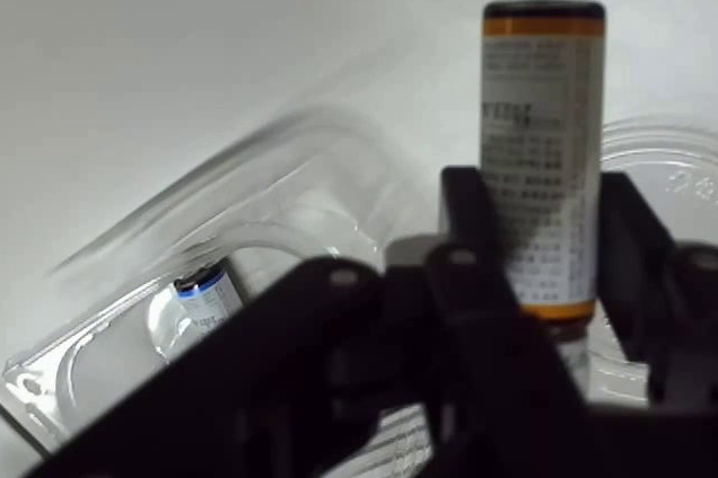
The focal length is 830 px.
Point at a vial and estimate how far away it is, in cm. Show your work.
Position in the image: (542, 139)
Endpoints: (490, 192), (599, 195)
Size in the image = √((599 - 490)² + (195 - 192)²) = 109 px
Actual size ≈ 2.0 cm
Distance = focal length · actual size / size in the image = 830 · 2.0 / 109 = 15.2 cm
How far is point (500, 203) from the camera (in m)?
0.15
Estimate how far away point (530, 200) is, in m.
0.15
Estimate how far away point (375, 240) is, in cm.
37.4
